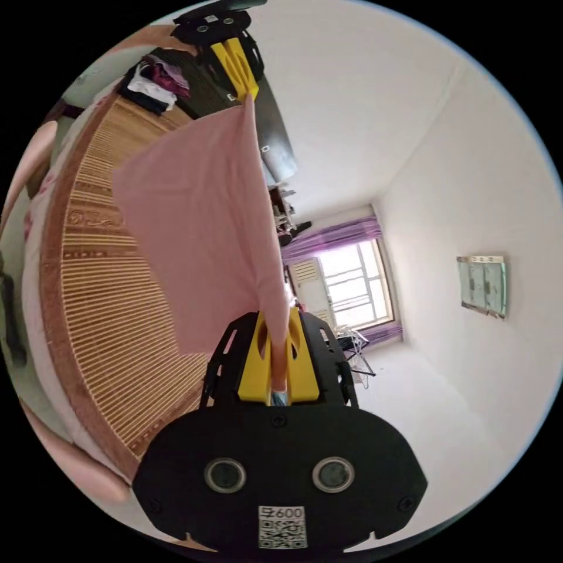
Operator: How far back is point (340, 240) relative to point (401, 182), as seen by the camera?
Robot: The distance from the camera to point (340, 240) minus the distance to point (401, 182) comes out to 7.8 feet.
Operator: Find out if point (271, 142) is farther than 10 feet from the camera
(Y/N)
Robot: N.
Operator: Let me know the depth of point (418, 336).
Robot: From where the picture was taken, point (418, 336) is about 13.0 feet away.
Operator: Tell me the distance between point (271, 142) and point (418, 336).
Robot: From point (271, 142) to point (418, 336) it is 19.9 feet.
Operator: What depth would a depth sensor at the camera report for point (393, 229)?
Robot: Point (393, 229) has a depth from the camera of 13.2 feet.
